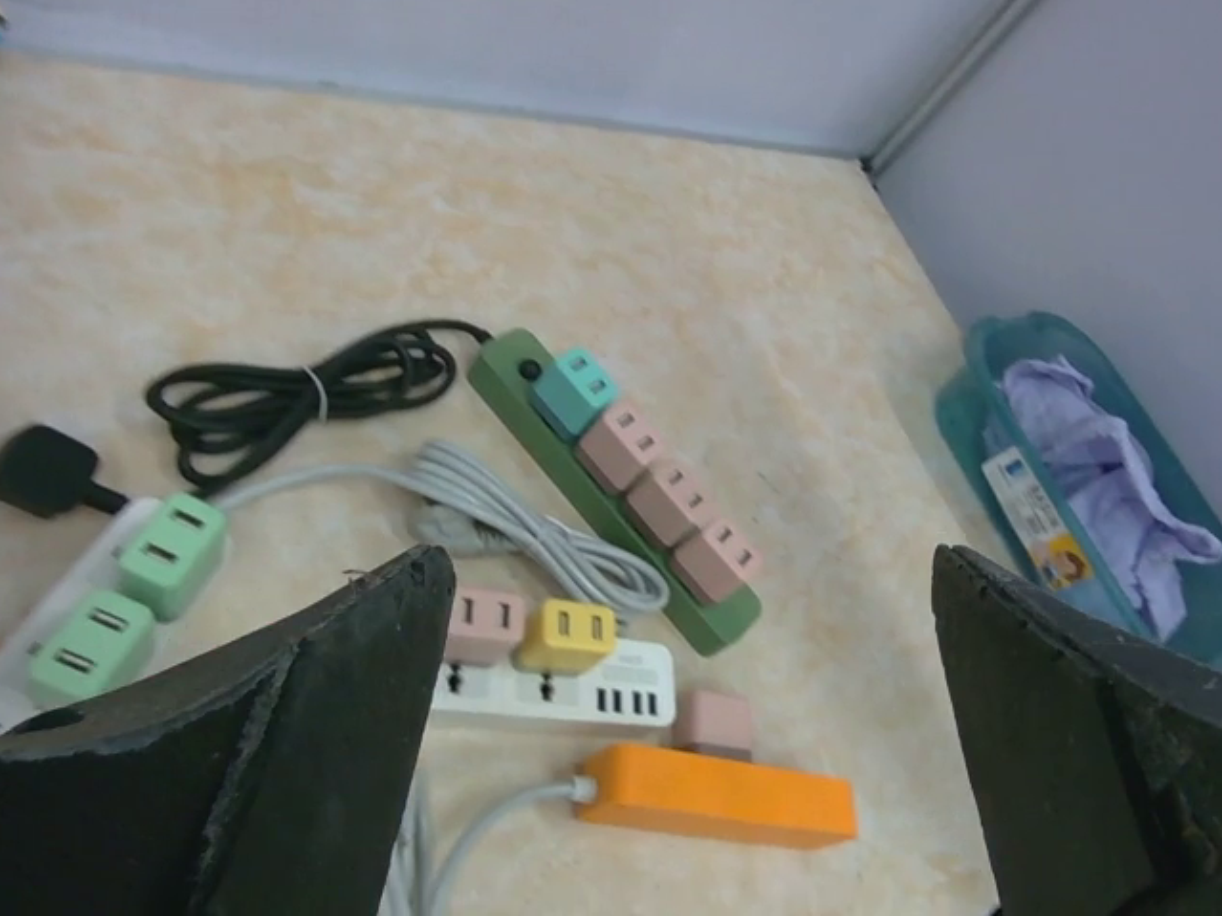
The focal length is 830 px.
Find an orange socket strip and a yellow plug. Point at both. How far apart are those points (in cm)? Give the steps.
Orange socket strip: pixel (683, 792), depth ≈ 42.7 cm
Yellow plug: pixel (570, 633), depth ≈ 41.0 cm
Gap in the image plane ≈ 10.3 cm
Depth gap = 42.7 − 41.0 = 1.7 cm
Straight-line distance = √(gap in the image plane² + depth gap²) = √(10.3² + 1.7²) = 10.4 cm
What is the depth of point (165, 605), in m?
0.340
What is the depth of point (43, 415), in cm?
40.6
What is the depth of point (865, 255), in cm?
88.3
